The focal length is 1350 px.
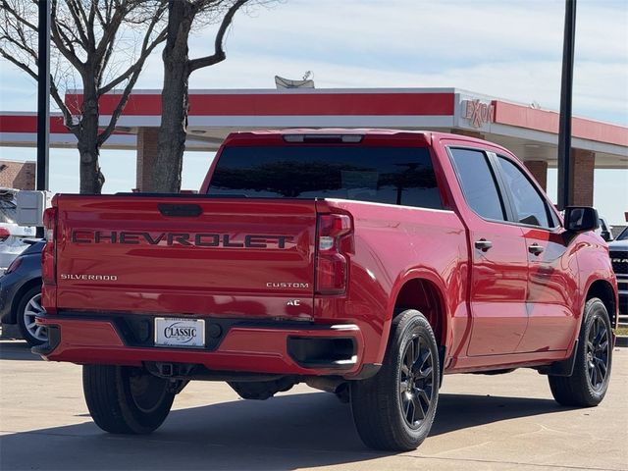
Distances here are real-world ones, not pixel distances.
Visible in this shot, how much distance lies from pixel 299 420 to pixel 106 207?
9.01ft

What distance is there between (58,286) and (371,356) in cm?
195

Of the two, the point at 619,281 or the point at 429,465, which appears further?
the point at 619,281

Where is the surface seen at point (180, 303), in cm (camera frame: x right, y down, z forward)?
(-78, 40, 787)

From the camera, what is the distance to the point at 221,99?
123ft

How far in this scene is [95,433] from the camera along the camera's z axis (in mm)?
9102

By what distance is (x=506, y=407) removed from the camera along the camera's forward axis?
430 inches

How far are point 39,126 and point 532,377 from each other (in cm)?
926

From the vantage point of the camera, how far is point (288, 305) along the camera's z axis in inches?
300

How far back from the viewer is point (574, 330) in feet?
35.0

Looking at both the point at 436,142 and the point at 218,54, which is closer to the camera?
the point at 436,142

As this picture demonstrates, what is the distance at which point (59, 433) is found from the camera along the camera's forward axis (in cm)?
905

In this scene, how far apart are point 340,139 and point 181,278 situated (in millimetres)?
2166

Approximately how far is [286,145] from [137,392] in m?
2.05

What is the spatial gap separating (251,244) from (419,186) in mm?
2020

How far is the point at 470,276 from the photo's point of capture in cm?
909

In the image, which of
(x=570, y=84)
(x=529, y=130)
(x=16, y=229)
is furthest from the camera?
(x=529, y=130)

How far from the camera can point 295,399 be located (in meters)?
11.3

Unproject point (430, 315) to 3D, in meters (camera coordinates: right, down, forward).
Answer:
(0.77, 0.53, 8.92)

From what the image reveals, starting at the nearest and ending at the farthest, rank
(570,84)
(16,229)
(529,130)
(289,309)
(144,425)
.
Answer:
1. (289,309)
2. (144,425)
3. (16,229)
4. (570,84)
5. (529,130)

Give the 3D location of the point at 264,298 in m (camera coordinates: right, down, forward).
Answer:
(-0.28, 0.36, 7.66)

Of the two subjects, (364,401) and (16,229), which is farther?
(16,229)

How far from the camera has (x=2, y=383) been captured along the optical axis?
38.9 feet
